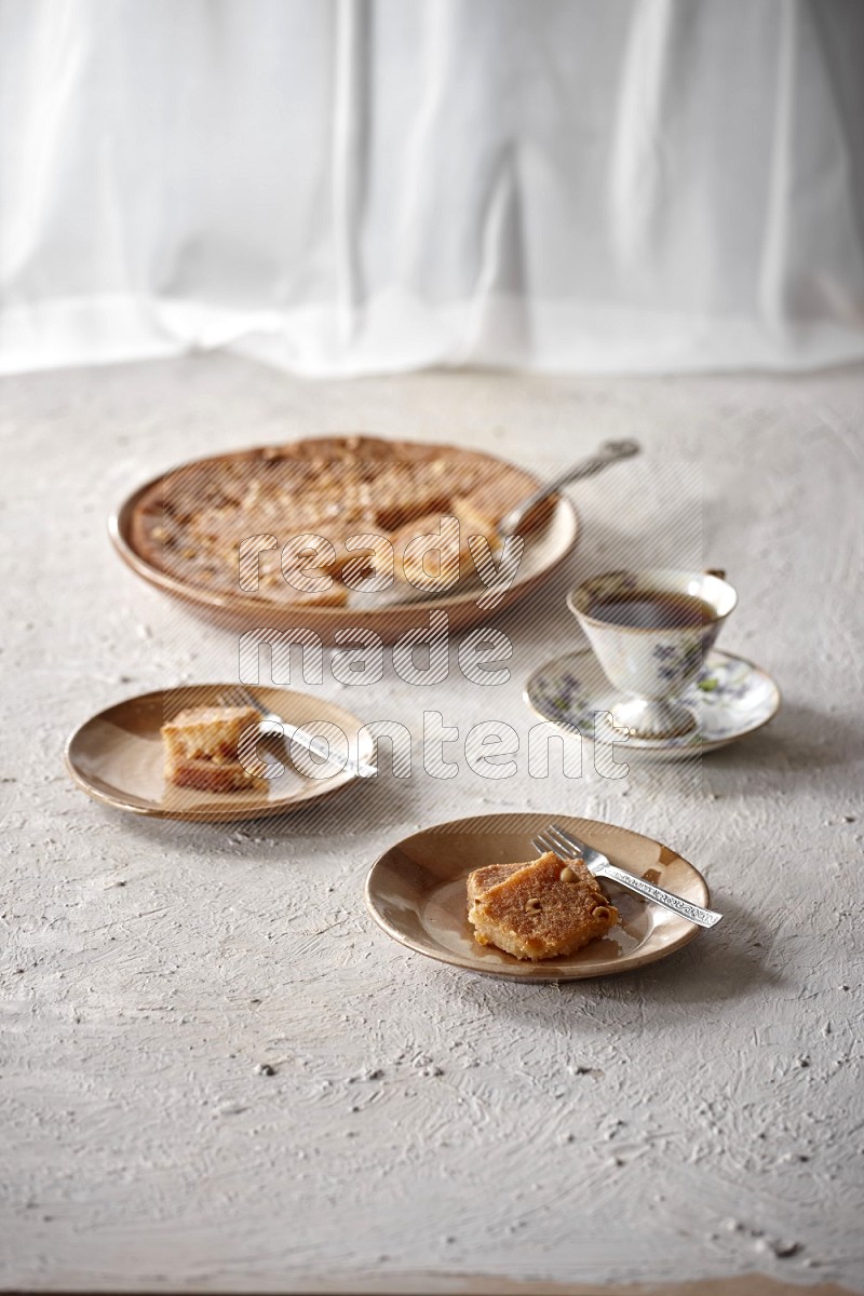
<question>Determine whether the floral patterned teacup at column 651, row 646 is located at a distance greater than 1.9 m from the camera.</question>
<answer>No.</answer>
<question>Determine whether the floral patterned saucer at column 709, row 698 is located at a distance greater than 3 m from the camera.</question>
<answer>No.</answer>
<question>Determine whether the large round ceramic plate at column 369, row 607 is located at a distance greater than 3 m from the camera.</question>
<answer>No.</answer>
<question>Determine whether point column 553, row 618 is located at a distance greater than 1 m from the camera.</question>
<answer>Yes.</answer>
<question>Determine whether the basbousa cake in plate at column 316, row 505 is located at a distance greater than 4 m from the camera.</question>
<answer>No.</answer>
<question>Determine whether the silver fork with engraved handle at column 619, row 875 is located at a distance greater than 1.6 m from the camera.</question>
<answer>No.</answer>
